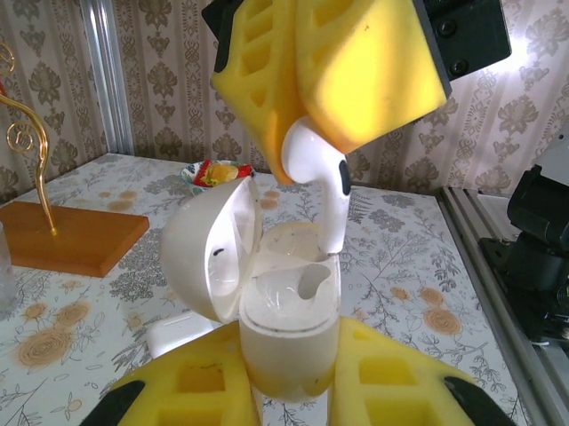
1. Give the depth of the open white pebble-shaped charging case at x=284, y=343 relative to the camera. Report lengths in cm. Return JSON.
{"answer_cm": 6.1}
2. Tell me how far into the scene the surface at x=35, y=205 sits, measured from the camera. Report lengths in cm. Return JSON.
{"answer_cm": 51.0}
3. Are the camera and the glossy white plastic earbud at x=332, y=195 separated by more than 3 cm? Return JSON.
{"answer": true}
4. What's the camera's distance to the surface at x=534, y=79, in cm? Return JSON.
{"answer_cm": 60.7}
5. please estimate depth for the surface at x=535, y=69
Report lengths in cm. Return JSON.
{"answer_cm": 60.1}
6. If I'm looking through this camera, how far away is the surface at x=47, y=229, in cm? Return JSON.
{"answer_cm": 46.0}
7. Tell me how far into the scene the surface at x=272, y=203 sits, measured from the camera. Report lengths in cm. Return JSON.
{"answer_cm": 60.4}
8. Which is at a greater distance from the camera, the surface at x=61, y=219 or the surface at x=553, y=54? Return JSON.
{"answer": "surface at x=553, y=54"}
